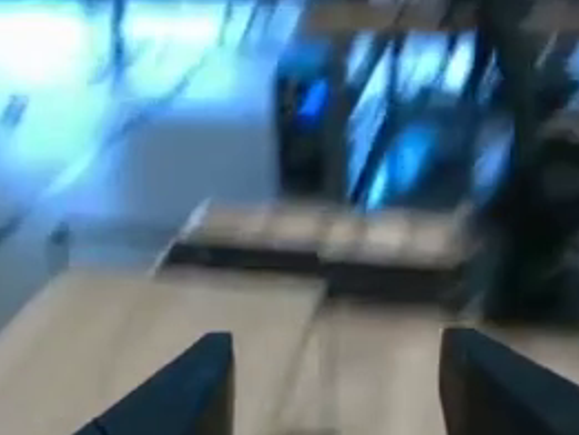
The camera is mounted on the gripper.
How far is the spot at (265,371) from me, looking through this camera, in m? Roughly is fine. 0.42 metres
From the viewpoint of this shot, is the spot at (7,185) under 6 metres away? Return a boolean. true
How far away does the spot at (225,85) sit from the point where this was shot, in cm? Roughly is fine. 392 centimetres
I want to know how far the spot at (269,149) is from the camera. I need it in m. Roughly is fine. 3.17 metres
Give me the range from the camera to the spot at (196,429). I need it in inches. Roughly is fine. 3 inches
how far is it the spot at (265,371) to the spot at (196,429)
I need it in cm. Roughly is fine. 35 centimetres
